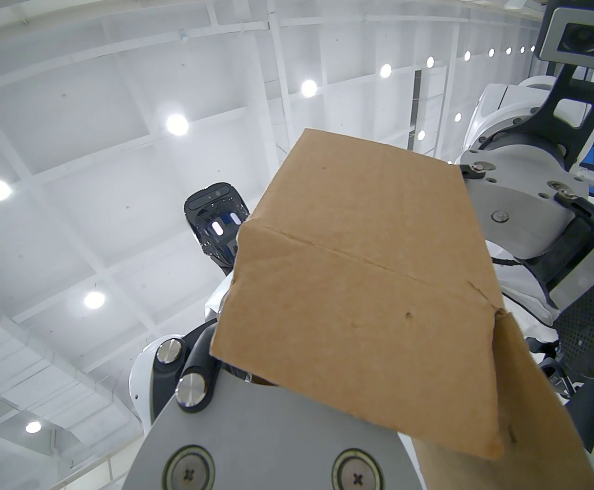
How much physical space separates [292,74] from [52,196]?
142.53 inches

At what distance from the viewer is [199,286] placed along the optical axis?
13.813ft

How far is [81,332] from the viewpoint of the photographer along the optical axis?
3796mm

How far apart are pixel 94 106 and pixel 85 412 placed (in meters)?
5.51

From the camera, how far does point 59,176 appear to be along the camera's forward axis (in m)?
2.70

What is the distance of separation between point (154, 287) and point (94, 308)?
1003mm

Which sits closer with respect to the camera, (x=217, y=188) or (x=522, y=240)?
(x=522, y=240)

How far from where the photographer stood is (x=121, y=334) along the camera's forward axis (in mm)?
4090

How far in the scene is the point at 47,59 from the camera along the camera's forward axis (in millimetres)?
2133

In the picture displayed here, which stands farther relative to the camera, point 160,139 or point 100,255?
point 100,255

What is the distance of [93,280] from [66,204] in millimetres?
1275

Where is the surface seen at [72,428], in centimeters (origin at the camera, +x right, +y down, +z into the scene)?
(-427.4, 390.6, 413.2)

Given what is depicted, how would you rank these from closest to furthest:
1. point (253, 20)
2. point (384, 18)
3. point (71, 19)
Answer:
point (71, 19)
point (253, 20)
point (384, 18)

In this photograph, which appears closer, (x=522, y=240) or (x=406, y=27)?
(x=522, y=240)

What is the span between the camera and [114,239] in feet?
10.77

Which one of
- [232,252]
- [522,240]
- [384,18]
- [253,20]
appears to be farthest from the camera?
[384,18]

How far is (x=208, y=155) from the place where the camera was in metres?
3.23

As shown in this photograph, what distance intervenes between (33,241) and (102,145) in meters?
1.75

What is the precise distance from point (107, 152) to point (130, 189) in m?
0.51

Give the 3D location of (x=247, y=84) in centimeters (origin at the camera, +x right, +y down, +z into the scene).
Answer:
(-47.7, -201.5, 287.9)

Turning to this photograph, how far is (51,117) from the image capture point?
7.888 feet

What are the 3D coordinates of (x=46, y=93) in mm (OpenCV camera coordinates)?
(-2639, -1623, 2280)

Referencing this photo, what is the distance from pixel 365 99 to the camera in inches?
148.47
